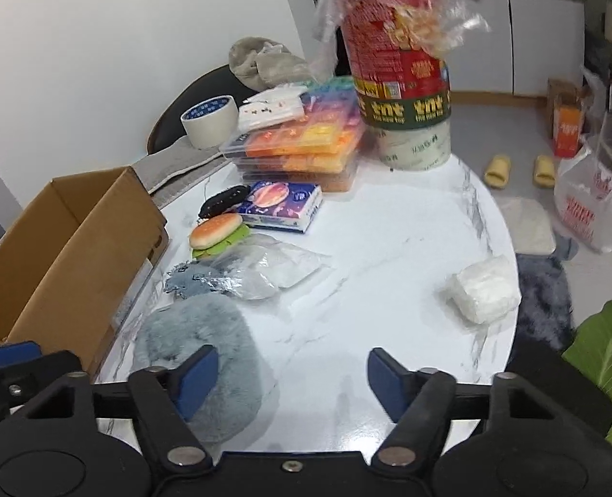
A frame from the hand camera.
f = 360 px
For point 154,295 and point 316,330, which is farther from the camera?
Point 154,295.

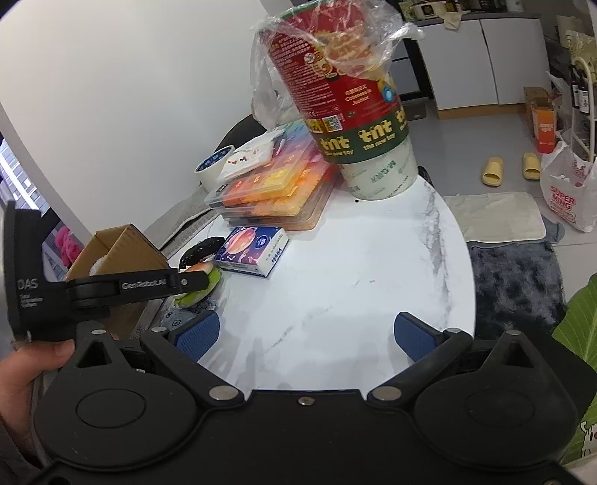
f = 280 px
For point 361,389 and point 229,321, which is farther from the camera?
Point 229,321.

